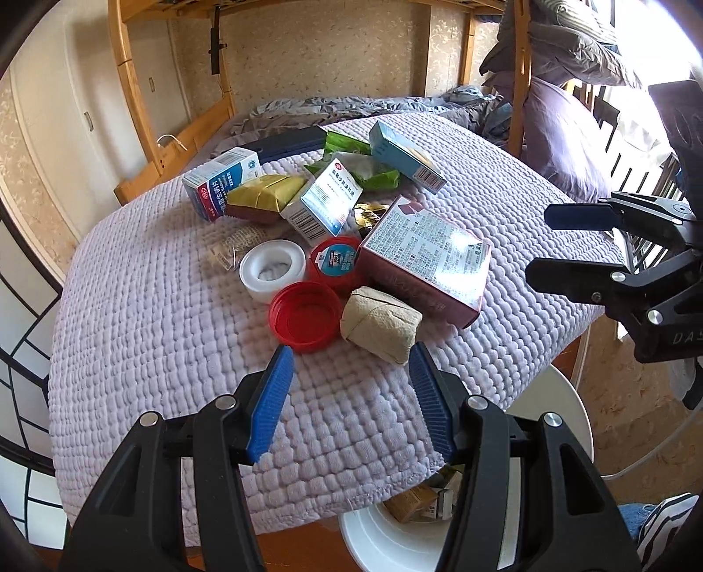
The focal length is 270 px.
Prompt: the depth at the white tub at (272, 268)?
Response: 193 mm

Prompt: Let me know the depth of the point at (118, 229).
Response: 262 mm

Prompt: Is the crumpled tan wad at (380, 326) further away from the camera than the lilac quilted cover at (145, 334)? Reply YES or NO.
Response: NO

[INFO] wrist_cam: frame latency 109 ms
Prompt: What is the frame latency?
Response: The frame latency is 109 ms.

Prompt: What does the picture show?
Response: A black gripper faces a quilt-covered table holding small boxes, wrappers, red lids and a roll of tape, with a wooden-framed bed behind.

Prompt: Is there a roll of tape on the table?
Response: Yes, a roll of tape is on the table.

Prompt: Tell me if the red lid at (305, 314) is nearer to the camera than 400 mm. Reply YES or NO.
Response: YES

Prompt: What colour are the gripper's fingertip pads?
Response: Blue

